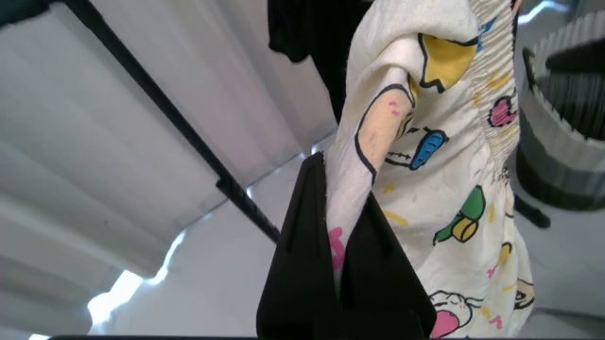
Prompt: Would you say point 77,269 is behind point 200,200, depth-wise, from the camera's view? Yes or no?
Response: No

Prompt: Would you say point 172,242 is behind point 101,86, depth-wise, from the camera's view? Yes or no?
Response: Yes

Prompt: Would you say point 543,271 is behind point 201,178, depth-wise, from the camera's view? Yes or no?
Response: No

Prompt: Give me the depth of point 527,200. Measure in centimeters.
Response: 108 cm

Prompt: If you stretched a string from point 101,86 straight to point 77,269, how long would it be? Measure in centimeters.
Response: 76 cm

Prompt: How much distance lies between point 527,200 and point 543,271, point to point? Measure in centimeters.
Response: 25 cm

